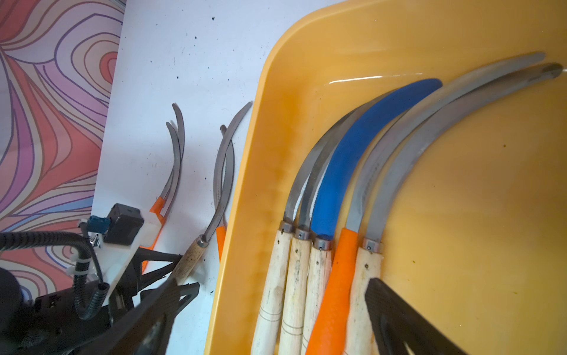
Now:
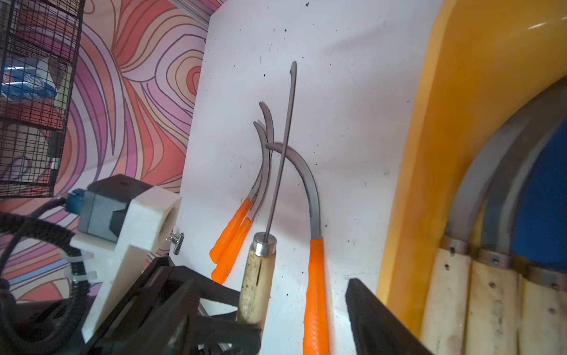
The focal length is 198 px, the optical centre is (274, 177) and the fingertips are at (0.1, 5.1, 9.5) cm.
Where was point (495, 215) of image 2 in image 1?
[305, 206]
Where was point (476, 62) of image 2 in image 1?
[305, 100]
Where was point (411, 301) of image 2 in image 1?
[258, 266]
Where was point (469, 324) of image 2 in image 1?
[287, 277]
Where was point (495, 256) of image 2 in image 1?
[300, 232]
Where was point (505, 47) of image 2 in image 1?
[321, 91]
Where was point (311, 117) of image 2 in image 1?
[213, 124]
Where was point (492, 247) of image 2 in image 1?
[302, 227]
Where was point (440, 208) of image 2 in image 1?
[281, 201]
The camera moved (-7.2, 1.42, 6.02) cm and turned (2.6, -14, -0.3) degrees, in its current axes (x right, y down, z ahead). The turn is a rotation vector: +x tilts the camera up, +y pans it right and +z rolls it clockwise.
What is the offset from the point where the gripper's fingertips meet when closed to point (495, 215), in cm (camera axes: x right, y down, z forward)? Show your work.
In image 1: (305, 206)
Lens distortion: small
Without the rotation = (305, 206) rotated by (-2.6, 14, 0.3) degrees = (358, 218)
Shift in x = 358 - 495 = -137 px
Pixels from centre = 358 - 274 = 84 px
Depth = (focal length · move right - pixels from centre · move ahead) / shift = (198 · (-7.2) - 84 · 6.02) / (-137) = (-1425.6 - 505.68) / (-137) = -1931.28 / (-137) = 14.1 cm
Right of the camera ≈ 15.8 cm
Down from the camera ≈ 2.5 cm
From the fingertips = (right, down, depth) - fingertips = (15.8, 2.5, 14.1) - (0.1, 5.1, 9.5) = (15.7, -2.6, 4.6) cm
Would closing now pinch that exact spot? no
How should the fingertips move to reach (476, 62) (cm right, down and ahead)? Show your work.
In image 1: (305, 100)
Lens distortion: small
Without the rotation = (305, 100) rotated by (-2.6, 14, 0.3) degrees = (357, 105)
Shift in x = 357 - 476 = -119 px
Pixels from centre = 357 - 274 = 83 px
Depth = (focal length · move right - pixels from centre · move ahead) / shift = (198 · (-7.2) - 83 · 6.02) / (-119) = (-1425.6 - 499.66) / (-119) = -1925.26 / (-119) = 16.2 cm
Right of the camera ≈ 16.6 cm
Down from the camera ≈ -8.8 cm
From the fingertips = (right, down, depth) - fingertips = (16.6, -8.8, 16.2) - (0.1, 5.1, 9.5) = (16.5, -13.9, 6.7) cm
Would closing now pinch that exact spot? no
